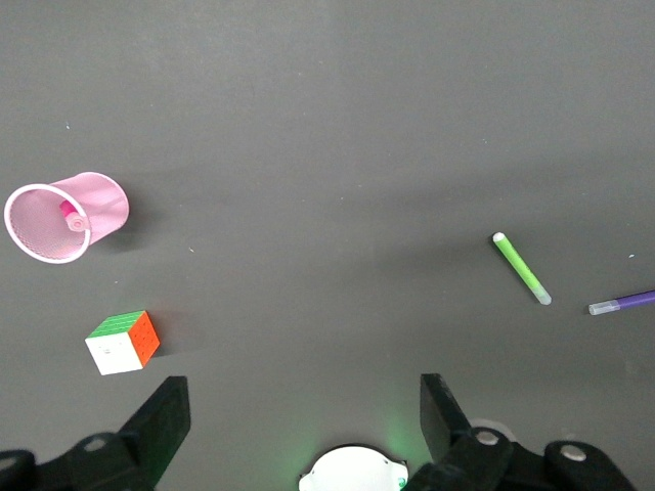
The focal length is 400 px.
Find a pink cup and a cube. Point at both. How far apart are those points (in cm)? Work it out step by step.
Pink cup: at (39, 210), depth ≈ 45.8 cm
Cube: at (124, 342), depth ≈ 52.2 cm
Difference across the image ≈ 18.1 cm
Depth difference = 52.2 - 45.8 = 6.4 cm
Distance = sqrt(difference across the image^2 + depth difference^2) = sqrt(18.1^2 + 6.4^2) = 19.2 cm
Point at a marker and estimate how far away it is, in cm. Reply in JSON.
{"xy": [501, 240], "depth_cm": 52.1}
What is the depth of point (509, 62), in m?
0.453
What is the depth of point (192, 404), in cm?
63.9
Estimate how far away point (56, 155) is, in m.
0.494
